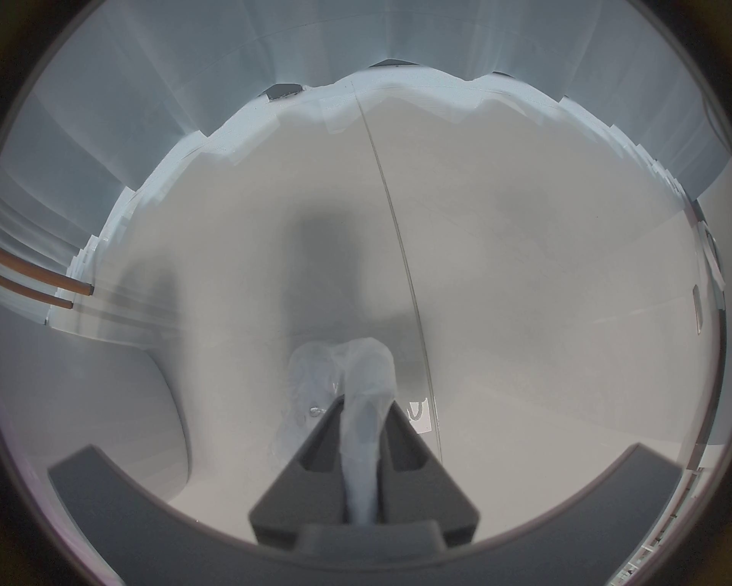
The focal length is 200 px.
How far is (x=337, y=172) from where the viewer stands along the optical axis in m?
0.18

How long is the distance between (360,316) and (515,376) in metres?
0.13

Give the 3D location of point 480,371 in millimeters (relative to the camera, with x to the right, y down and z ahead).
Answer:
(82, 55, 123)

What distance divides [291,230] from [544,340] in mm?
232

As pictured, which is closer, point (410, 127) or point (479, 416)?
point (479, 416)

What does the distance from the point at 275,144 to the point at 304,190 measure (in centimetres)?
10.7

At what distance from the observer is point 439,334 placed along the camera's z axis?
0.437 ft

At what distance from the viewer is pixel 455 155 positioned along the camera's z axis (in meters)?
0.17

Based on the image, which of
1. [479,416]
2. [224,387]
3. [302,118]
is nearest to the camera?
[479,416]

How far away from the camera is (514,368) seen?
0.12m

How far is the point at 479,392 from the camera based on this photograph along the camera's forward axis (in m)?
0.12

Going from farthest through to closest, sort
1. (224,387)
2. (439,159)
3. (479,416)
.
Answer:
(439,159) → (224,387) → (479,416)

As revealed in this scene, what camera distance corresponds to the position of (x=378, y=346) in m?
0.14

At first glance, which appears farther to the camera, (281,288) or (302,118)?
(302,118)

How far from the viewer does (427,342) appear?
0.13m

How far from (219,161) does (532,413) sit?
44.5 cm

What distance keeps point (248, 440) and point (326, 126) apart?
0.34 metres

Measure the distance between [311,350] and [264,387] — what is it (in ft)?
0.18

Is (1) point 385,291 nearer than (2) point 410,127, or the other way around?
(1) point 385,291

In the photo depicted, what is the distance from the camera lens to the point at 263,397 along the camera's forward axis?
0.439 ft

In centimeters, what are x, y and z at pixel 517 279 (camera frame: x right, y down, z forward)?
(12.3, -1.1, 13.5)

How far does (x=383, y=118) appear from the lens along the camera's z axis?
19.3cm

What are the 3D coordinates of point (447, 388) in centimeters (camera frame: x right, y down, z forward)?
(5.8, 6.6, 12.3)
